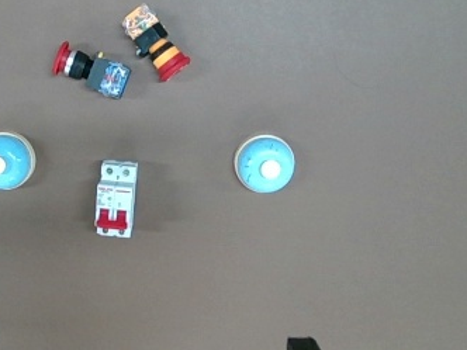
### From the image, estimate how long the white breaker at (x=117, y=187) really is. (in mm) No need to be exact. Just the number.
76

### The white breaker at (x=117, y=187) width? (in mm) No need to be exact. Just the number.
38

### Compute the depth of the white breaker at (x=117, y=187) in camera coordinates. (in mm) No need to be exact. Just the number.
548

